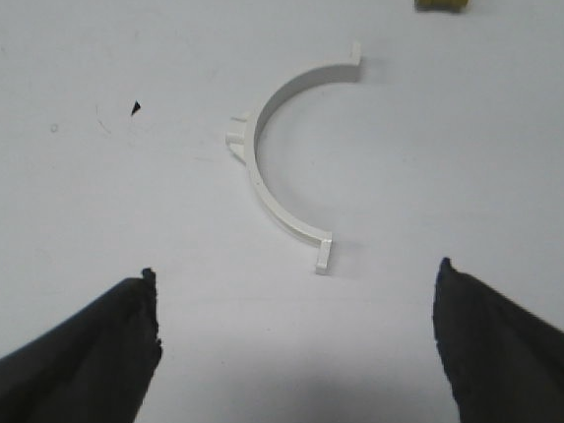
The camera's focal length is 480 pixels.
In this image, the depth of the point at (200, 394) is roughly 260 mm.
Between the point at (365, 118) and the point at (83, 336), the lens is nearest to the point at (83, 336).
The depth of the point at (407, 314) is 271 mm.
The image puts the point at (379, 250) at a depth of 283 mm.
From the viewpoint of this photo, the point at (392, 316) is 271 mm away.
